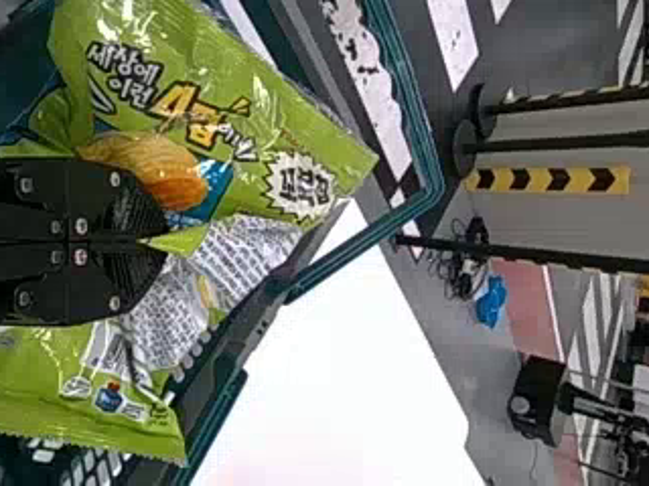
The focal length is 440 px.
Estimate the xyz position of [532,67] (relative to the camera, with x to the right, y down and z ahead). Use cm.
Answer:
(156.0, -132.2, 334.6)

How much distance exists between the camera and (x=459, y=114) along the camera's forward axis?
248.7cm

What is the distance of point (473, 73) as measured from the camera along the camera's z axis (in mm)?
2565

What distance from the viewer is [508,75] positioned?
298.8cm

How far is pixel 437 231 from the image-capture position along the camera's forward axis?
2.411m

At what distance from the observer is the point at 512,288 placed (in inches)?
137.89

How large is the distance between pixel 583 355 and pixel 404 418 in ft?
21.148

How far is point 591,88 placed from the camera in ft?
16.061

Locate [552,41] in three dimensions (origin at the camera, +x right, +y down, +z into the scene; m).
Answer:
(1.868, -1.658, 3.650)

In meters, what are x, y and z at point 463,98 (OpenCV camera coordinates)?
(0.782, -0.821, 2.508)

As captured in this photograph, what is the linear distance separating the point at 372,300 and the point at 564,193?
82.52 inches

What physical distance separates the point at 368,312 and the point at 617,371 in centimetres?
1037.9

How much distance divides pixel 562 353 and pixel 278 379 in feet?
18.210

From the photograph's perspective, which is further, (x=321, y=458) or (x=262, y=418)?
(x=321, y=458)

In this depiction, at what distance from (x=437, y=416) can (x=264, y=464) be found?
1.458 feet

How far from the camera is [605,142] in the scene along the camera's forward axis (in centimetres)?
203.2

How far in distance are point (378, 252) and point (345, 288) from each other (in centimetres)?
8.3

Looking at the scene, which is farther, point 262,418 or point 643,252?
point 643,252

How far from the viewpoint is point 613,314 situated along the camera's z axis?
25.541 ft

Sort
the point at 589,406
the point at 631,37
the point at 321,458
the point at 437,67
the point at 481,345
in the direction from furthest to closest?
the point at 631,37 → the point at 589,406 → the point at 481,345 → the point at 437,67 → the point at 321,458

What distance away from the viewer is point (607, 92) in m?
2.278

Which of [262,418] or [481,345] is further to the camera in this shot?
[481,345]

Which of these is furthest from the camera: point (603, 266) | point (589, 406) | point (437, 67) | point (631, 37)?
point (631, 37)
